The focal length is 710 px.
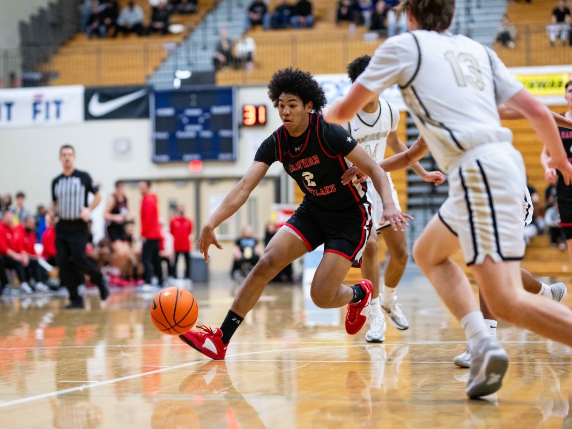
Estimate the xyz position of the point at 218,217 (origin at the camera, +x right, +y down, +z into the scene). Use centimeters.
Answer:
(-42, 2, 443)

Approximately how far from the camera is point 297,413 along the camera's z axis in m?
3.09

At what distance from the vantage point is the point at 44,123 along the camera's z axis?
64.1 feet

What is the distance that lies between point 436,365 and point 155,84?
1684 centimetres

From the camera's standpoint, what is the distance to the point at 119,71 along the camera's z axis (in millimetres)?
20994

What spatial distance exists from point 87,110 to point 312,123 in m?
16.3

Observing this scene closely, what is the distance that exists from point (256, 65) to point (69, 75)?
575 centimetres

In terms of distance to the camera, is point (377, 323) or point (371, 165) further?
point (377, 323)

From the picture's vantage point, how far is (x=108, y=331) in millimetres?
6781

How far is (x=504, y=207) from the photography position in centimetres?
312

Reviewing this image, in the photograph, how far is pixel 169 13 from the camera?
2321 cm

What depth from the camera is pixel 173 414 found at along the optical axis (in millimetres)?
3089

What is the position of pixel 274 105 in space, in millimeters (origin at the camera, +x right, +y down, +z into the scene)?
(-77, -744, 4844)

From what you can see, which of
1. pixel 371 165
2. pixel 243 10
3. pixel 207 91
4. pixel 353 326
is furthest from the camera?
pixel 243 10

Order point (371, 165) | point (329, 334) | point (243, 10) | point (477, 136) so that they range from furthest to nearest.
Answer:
point (243, 10), point (329, 334), point (371, 165), point (477, 136)

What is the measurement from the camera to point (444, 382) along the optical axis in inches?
149

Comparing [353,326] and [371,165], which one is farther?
[353,326]

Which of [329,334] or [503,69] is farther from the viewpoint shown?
[329,334]

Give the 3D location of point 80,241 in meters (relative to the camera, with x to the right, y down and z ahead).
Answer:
(-2.78, 0.37, 9.61)

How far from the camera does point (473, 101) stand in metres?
3.23

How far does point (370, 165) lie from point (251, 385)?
151 cm

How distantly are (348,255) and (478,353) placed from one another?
5.54 ft

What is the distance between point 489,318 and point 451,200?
4.59ft
